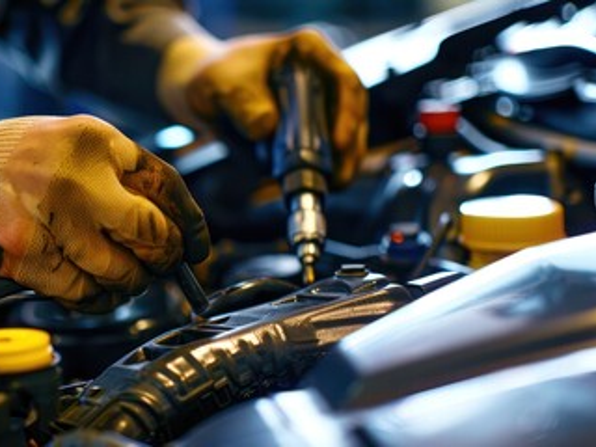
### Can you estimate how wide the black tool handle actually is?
3.9 centimeters

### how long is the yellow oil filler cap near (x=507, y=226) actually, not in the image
6.2 centimeters

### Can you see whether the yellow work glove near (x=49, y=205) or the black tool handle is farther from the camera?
the black tool handle

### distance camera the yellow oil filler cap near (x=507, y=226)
102.6 centimeters

